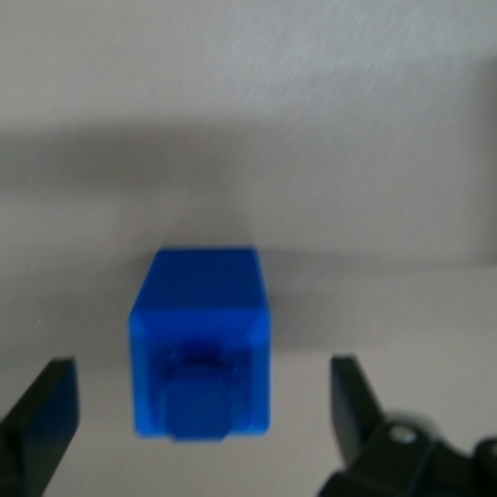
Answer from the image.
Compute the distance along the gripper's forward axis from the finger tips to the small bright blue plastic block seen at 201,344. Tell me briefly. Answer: Around 0.3 inches to go.
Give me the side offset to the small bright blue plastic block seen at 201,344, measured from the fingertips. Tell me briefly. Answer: Around 0.1 inches to the left.
